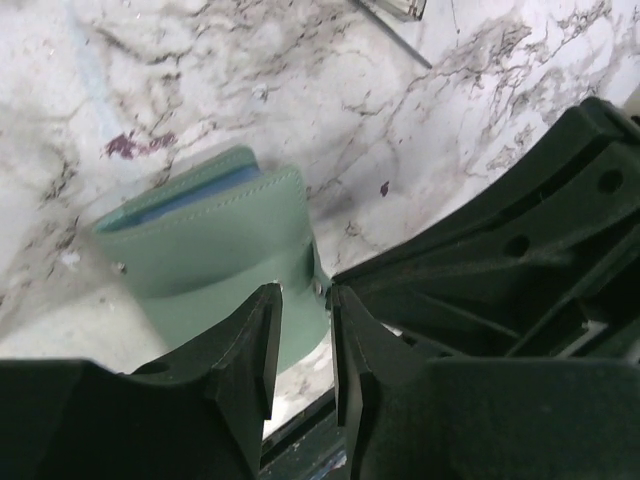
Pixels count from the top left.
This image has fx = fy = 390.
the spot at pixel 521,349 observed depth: 6 in
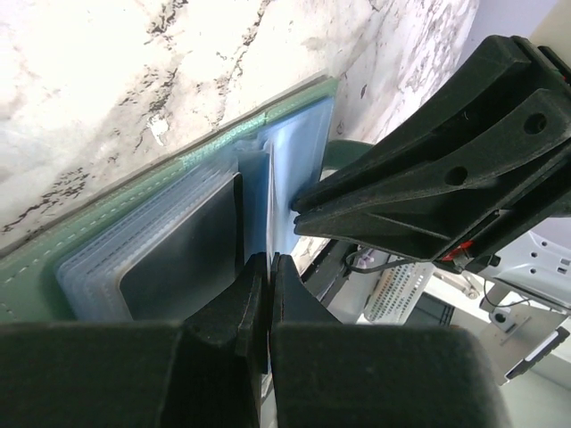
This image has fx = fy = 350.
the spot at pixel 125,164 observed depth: 4 in
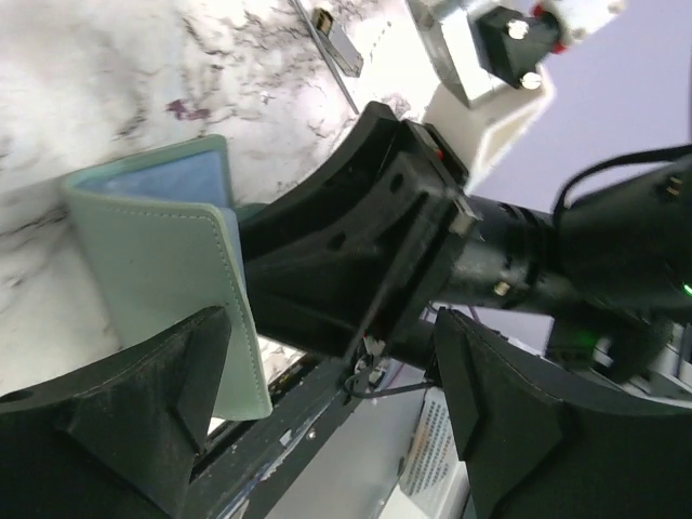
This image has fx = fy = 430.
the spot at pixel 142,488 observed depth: 3 in
